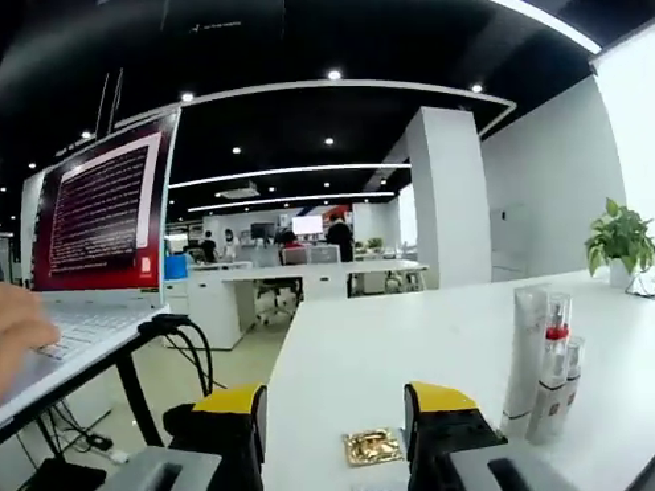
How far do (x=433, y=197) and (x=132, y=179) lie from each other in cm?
294.0

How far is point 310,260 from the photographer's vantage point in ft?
12.614

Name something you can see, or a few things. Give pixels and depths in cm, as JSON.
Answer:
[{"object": "skincare bottles", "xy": [545, 367], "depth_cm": 20.9}, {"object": "white tabletop", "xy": [424, 334], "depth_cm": 66.6}]

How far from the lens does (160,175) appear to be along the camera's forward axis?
0.281 metres

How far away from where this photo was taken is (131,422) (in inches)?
44.88

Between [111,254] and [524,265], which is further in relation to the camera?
[524,265]

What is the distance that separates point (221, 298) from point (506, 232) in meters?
3.493

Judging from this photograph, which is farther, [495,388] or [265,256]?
[265,256]

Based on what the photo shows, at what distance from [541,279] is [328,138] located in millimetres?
3787

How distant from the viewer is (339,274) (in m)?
2.537

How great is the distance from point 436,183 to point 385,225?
2.516 metres

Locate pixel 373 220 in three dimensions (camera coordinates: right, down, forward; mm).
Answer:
(886, -483, 5300)

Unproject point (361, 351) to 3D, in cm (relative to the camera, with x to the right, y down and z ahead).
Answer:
(7.8, 23.8, 59.6)

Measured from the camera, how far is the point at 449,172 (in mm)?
2787

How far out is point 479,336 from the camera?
0.579 meters

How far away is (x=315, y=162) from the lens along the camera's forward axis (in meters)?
5.126

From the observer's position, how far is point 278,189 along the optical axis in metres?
5.357

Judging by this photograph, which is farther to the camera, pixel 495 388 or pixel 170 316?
pixel 495 388
